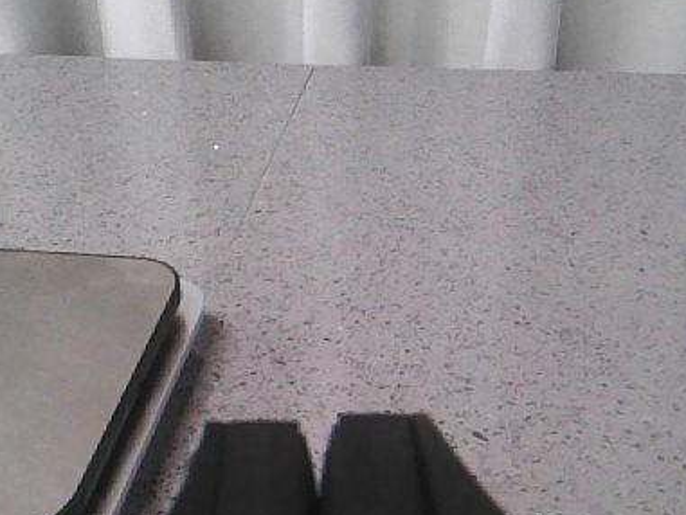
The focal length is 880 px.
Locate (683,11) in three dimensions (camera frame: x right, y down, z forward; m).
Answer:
(0.232, -0.168, 0.622)

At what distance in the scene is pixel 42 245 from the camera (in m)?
0.444

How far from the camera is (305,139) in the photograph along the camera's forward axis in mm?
542

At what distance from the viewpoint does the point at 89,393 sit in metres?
0.301

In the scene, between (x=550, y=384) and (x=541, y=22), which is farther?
(x=541, y=22)

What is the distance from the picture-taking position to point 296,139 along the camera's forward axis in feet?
1.780

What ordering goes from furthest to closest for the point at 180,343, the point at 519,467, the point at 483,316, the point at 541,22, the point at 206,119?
1. the point at 541,22
2. the point at 206,119
3. the point at 483,316
4. the point at 180,343
5. the point at 519,467

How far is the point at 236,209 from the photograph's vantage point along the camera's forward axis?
1.549ft

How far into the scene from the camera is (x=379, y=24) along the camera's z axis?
636 mm

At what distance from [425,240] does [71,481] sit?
229mm

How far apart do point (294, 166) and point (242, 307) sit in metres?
0.137

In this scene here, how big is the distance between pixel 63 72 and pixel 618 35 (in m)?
0.396

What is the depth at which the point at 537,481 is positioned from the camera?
314 mm

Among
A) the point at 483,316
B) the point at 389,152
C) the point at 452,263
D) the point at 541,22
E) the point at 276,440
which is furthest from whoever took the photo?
the point at 541,22

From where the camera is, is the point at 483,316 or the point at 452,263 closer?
the point at 483,316

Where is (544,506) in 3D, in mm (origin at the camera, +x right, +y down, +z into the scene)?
(68, 84, 305)

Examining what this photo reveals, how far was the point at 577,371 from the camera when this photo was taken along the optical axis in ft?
1.191

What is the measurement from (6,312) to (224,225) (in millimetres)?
144

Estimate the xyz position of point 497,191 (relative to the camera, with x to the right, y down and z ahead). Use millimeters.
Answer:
(84, -36, 487)

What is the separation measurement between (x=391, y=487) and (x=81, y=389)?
22.8cm

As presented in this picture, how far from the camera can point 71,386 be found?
11.93 inches

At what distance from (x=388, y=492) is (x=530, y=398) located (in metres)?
0.265

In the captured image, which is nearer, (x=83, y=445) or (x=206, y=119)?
(x=83, y=445)
